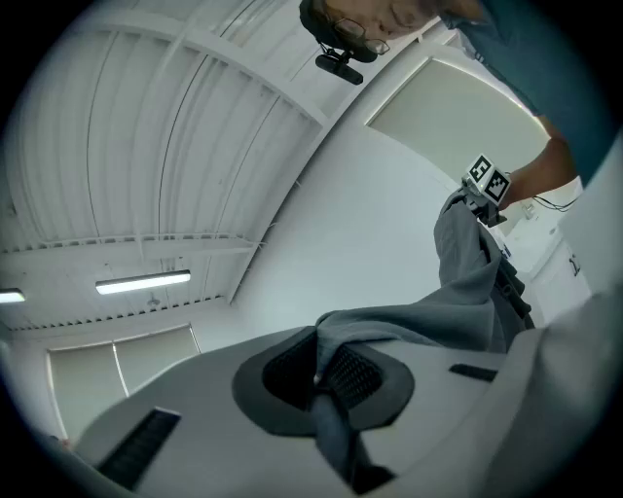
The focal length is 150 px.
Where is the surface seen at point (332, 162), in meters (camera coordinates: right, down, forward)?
(0.213, -0.958, 1.453)

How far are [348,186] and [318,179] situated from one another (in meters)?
0.38

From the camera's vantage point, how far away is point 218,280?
2521 millimetres

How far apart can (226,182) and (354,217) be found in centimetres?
137.1

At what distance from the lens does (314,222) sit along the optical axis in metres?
1.66

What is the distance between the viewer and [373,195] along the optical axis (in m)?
1.26

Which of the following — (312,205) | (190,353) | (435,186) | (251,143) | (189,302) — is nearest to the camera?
(435,186)

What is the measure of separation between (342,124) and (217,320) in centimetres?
401.3

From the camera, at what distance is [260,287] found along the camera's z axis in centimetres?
239.8

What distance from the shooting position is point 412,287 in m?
1.14

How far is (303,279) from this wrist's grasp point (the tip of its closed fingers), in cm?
175.6

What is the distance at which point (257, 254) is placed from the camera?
2.35 metres

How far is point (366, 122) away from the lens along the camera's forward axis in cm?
117.8

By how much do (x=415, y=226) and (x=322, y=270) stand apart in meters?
1.04

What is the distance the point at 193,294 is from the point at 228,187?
227.4 cm

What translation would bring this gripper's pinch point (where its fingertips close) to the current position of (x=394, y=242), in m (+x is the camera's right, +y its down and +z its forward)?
(0.712, -0.125, 1.086)

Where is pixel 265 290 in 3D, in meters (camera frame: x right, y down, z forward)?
(-0.786, 0.658, 2.329)

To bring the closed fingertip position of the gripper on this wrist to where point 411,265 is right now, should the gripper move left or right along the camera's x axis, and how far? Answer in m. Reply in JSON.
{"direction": "right", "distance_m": 0.842}

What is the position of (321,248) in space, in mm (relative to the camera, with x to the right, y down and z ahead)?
(100, -25, 1637)

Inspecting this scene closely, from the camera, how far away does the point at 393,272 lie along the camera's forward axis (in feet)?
4.01

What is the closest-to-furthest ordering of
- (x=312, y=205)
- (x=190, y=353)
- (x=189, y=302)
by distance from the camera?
(x=312, y=205) < (x=190, y=353) < (x=189, y=302)

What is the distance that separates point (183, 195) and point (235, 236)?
948 mm

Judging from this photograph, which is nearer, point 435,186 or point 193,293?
point 435,186

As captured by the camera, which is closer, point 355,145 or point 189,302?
point 355,145

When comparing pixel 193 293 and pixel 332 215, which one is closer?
pixel 332 215

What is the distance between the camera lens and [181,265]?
1.67m

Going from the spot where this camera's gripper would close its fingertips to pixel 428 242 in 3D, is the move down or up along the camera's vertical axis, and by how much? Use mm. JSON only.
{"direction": "up", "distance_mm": 120}
